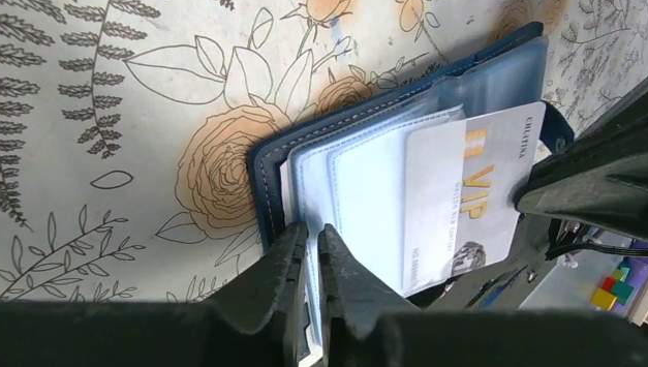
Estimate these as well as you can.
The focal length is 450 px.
* **real distance point column 273, row 49 to point column 387, row 328 (m):** 0.10
* **point column 221, row 44 to point column 554, row 188 straight line (m):** 0.14
* **depth at point column 221, row 44 (m):** 0.11
* **more distant of point column 75, row 27 / point column 273, row 49:** point column 273, row 49
* **point column 121, row 313 range from camera (m):** 0.03
* **point column 121, row 313 distance from point column 209, row 249 (m):** 0.10
* **point column 554, row 188 to point column 209, row 249 depth separation (m):** 0.04
